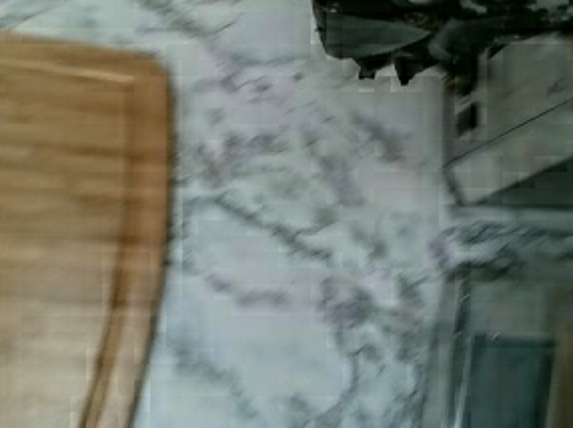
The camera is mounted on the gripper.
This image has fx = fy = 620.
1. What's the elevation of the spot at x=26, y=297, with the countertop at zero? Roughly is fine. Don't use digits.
Two centimetres.
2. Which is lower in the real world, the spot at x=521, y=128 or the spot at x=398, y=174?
The spot at x=398, y=174.
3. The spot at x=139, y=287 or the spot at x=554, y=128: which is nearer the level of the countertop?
The spot at x=139, y=287.
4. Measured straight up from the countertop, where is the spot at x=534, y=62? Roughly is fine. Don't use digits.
Thirteen centimetres.
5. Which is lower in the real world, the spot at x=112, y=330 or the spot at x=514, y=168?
The spot at x=112, y=330.
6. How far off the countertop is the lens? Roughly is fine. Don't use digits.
Forty centimetres.
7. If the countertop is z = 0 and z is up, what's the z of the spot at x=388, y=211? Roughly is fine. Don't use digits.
Zero centimetres.
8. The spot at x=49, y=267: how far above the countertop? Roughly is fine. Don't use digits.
Two centimetres.
